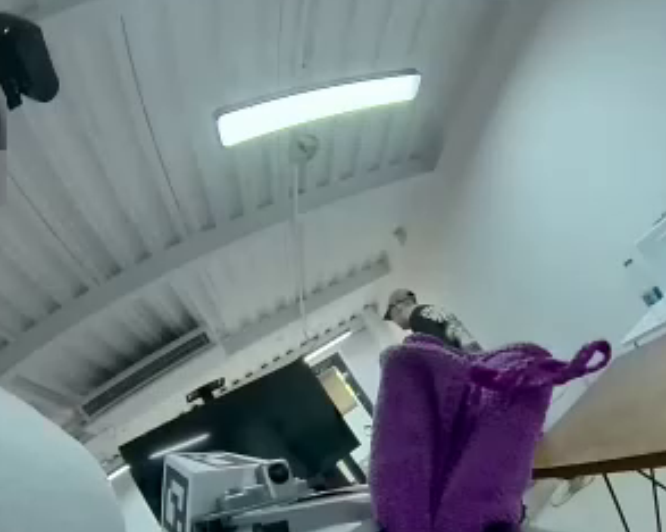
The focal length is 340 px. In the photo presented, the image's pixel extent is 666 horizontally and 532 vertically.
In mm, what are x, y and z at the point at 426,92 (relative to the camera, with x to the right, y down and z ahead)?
(683, -1455, 2746)

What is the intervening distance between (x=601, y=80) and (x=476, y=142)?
1.20 meters

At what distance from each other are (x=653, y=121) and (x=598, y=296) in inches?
50.97

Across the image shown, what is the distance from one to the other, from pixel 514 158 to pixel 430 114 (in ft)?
2.91

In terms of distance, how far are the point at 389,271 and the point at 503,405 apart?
485.8 cm

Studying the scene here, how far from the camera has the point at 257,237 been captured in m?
2.99

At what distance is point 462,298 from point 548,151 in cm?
194.2

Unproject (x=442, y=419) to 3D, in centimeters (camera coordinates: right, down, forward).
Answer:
(3.1, 4.5, 9.1)

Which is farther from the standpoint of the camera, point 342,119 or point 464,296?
point 464,296

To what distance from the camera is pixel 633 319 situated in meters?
1.81

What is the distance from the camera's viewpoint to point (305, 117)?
6.311 ft

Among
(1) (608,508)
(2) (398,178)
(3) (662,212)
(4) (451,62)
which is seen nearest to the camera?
(1) (608,508)

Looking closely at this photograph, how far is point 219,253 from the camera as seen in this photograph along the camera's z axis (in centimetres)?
280.6

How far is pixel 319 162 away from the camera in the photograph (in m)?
2.92

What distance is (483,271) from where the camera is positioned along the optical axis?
3.22m

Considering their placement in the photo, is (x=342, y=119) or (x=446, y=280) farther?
(x=446, y=280)

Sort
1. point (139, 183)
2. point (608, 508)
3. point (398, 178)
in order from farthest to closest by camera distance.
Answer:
point (398, 178) > point (139, 183) > point (608, 508)

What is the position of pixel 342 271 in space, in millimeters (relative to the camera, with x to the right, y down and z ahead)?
(113, 69, 4547)

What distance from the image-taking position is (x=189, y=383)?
12.090 ft

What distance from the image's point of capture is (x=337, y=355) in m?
4.62

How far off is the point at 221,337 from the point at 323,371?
1.37m

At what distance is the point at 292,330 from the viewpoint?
4.58m
